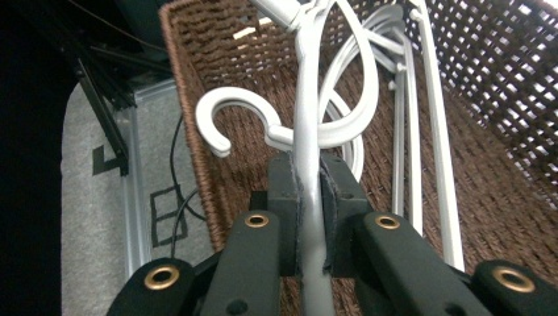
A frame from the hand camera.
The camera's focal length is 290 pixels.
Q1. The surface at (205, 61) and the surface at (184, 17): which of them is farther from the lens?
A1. the surface at (205, 61)

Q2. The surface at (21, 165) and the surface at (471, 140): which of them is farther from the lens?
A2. the surface at (21, 165)

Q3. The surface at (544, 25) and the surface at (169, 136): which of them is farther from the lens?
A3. the surface at (169, 136)

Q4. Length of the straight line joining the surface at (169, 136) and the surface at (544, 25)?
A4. 1121 mm

